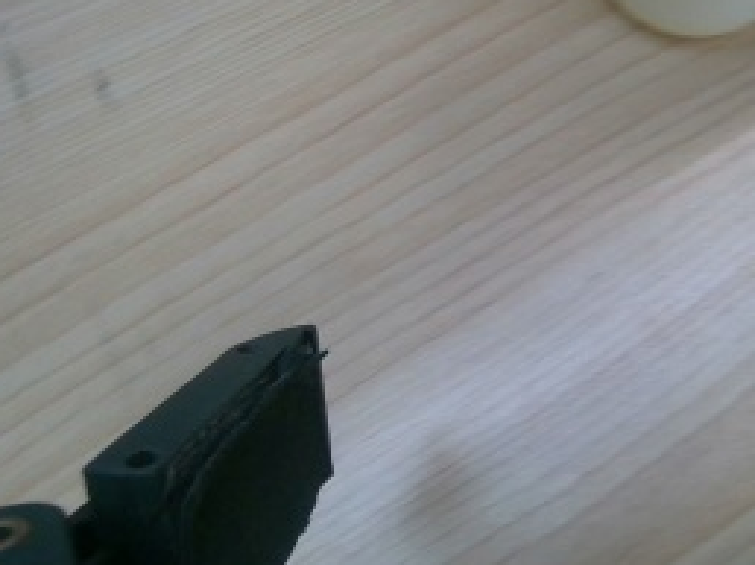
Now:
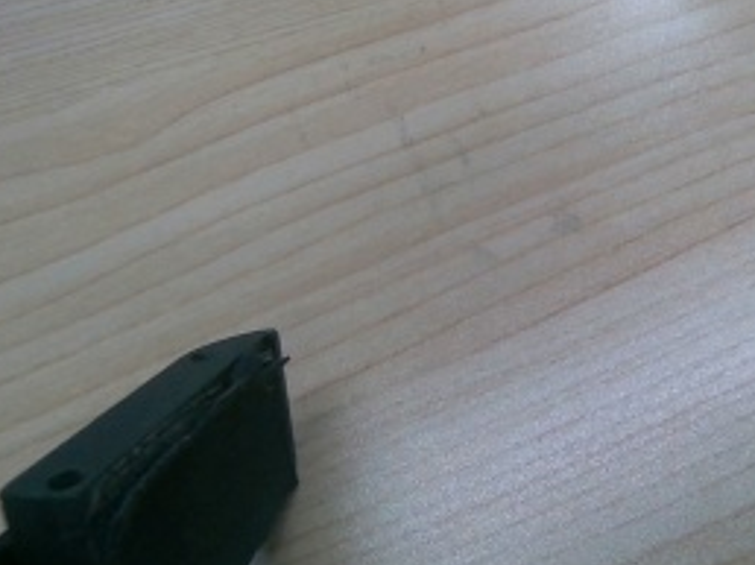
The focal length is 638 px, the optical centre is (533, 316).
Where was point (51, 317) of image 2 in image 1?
out of view
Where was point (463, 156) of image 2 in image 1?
[151, 343]
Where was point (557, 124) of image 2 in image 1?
[228, 300]
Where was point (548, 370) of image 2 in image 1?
hidden
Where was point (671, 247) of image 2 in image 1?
hidden
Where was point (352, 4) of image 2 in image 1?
[61, 197]
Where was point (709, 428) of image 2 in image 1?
[328, 564]
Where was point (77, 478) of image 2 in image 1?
on the gripper
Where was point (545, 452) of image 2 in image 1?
out of view
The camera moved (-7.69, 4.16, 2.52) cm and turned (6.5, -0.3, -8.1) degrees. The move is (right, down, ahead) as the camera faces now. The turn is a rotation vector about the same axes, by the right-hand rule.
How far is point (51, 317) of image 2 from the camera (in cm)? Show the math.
Same point in image 1: out of view, so can't triangulate
Estimated depth: about 11.0 cm
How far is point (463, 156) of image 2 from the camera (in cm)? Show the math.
Same point in image 1: (151, 343)
Lens distortion: small
With the camera's turn undone = (151, 343) rotated by (-6.5, 0.3, 8.1) degrees = (148, 361)
Disparity in x = 148 - 463 = -315 px
Pixels from centre = 148 - 533 = -385 px
Depth = (focal length * move right - pixels from centre * move ahead) / disparity = (638 * (-7.69) - (-385) * 2.52) / (-315) = (-4906.22 - (-970.2)) / (-315) = -3936.02 / (-315) = 12.5 cm
